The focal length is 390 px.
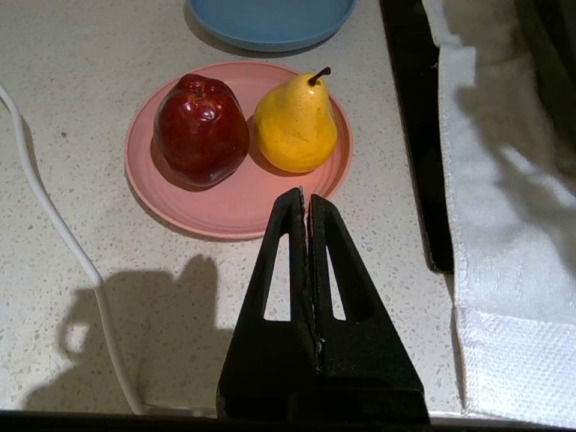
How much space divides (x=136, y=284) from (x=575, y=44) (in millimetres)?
387

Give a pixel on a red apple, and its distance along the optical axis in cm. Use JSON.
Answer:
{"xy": [201, 137], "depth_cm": 26.9}

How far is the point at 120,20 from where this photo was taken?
0.438m

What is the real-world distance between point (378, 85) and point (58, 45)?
344 mm

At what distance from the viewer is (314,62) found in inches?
16.83

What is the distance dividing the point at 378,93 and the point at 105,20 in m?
0.318

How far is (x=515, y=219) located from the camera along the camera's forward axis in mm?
331

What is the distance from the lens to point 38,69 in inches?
15.15

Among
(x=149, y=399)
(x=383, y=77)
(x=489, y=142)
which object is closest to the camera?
(x=149, y=399)

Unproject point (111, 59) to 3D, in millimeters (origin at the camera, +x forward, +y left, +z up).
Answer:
(403, 187, 166)

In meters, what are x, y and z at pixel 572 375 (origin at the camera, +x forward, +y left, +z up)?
(0.273, -0.191, -0.107)

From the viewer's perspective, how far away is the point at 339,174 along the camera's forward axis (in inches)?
13.11

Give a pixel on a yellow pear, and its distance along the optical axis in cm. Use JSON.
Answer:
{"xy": [296, 122], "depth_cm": 28.9}

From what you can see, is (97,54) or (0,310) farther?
(97,54)

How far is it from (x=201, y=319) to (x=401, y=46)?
36.8 cm

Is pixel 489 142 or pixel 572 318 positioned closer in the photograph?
pixel 572 318

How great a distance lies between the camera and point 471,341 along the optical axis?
0.281 m

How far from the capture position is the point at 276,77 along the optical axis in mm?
387

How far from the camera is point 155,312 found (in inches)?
10.75

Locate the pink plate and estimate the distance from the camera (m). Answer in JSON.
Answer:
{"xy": [238, 209], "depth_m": 0.315}
